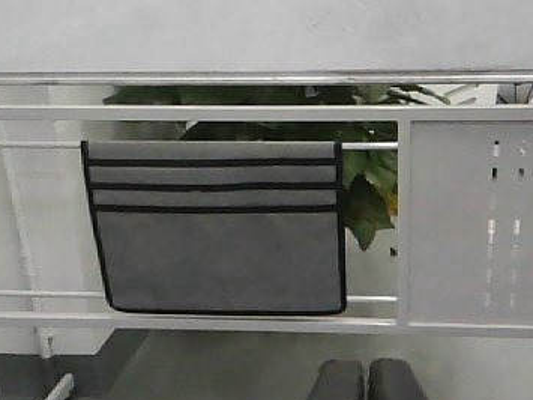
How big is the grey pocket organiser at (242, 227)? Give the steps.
Actual size: about 39.9 cm
Endpoints: (93, 227), (343, 227)
Size in pixels = 343 - 93 = 250 px
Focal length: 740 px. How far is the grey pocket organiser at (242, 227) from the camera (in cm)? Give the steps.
Depth = focal length * actual size / size in pixels = 740 * 39.9 / 250 = 118.1 cm
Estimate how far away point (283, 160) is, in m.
1.12
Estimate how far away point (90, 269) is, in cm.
166.5
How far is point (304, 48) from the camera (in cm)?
106.3
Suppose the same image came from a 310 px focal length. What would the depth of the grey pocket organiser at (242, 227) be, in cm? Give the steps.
Depth = focal length * actual size / size in pixels = 310 * 39.9 / 250 = 49.5 cm
